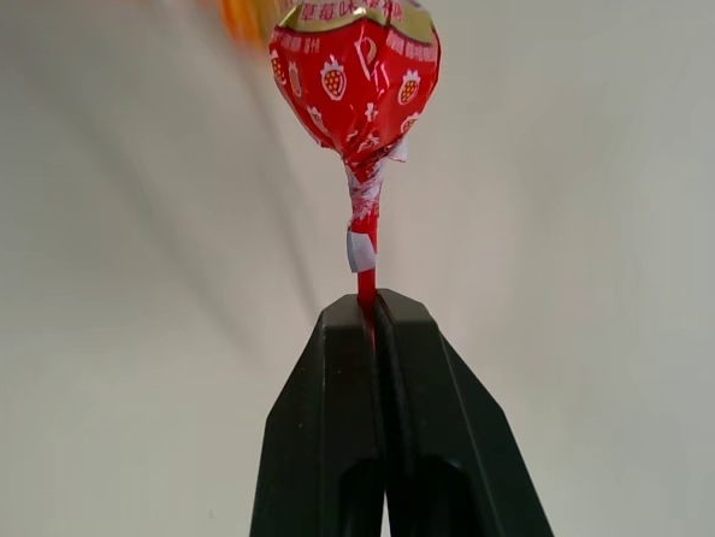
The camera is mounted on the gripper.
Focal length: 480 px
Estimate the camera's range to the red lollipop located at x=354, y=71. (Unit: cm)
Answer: Roughly 8 cm.
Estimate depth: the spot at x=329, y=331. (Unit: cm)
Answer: Roughly 8 cm.
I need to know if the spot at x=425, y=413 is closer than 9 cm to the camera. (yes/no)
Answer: Yes.
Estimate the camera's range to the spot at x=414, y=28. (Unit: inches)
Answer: Roughly 3 in.
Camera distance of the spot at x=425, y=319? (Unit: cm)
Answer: Roughly 8 cm.
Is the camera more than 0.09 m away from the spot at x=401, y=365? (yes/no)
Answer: No.
